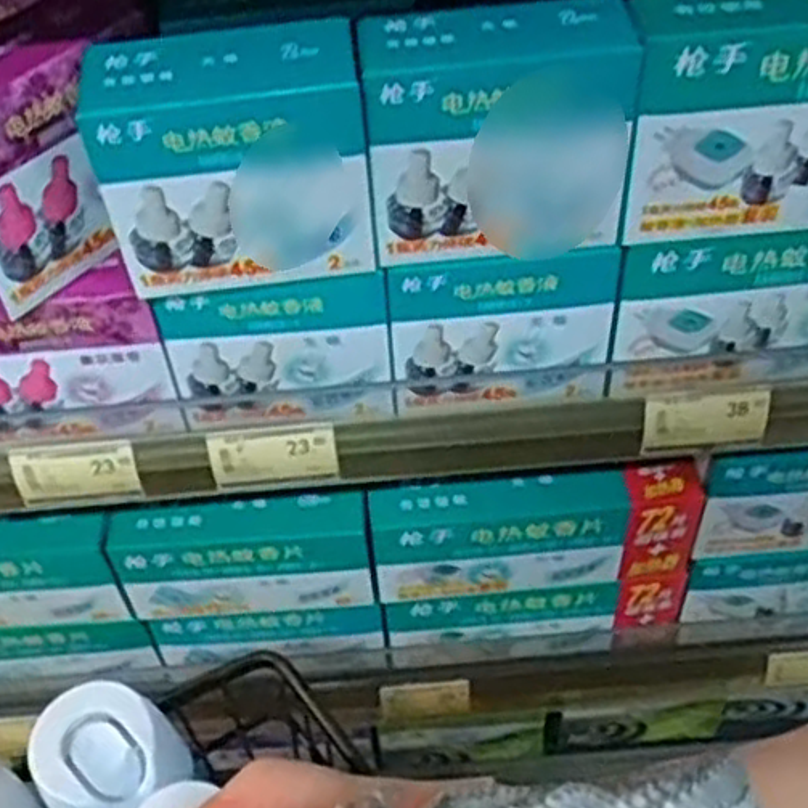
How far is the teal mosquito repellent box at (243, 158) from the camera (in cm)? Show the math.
Endpoints: (90, 164), (365, 130)
Physical size ≈ 11.9 cm
Size in the image = √((365 − 90)² + (164 − 130)²) = 277 px
Focal length ≈ 1040 px
Distance = focal length × physical size ÷ size in the image = 1040 × 11.9 ÷ 277 = 44.7 cm
